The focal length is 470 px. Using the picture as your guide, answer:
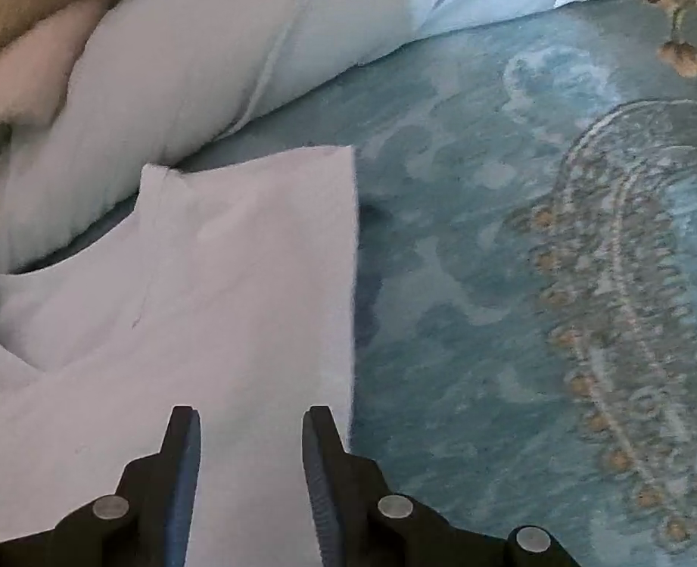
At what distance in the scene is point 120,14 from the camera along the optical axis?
234mm

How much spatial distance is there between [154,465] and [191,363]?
89mm

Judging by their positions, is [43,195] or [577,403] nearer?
[577,403]

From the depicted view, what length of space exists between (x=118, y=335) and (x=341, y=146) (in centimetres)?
13.2

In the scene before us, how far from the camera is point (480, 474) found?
0.131 metres

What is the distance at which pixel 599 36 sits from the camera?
0.166 m

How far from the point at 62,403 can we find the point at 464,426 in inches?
7.22

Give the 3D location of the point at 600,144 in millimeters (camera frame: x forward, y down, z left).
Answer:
(152, -51, -98)

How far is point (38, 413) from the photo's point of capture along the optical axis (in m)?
0.193

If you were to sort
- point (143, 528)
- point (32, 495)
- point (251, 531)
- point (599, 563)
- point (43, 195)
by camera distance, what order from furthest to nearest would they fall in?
point (43, 195), point (32, 495), point (251, 531), point (599, 563), point (143, 528)

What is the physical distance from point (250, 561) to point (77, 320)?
0.152 m

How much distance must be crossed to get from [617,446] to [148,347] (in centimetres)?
18.2

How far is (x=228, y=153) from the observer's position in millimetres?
214

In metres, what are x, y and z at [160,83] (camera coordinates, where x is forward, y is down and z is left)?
(0.196, -0.099, 0.087)

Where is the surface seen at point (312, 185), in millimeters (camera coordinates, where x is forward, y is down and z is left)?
(177, -38, 13)

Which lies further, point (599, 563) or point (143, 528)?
point (599, 563)

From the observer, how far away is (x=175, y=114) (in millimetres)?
198

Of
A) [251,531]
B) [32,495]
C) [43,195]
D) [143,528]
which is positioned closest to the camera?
[143,528]

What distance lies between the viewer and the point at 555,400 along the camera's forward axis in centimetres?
13.1

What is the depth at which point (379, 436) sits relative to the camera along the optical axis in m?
0.146

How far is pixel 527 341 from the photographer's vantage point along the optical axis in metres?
0.140

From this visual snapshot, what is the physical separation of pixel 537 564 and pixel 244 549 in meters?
0.110
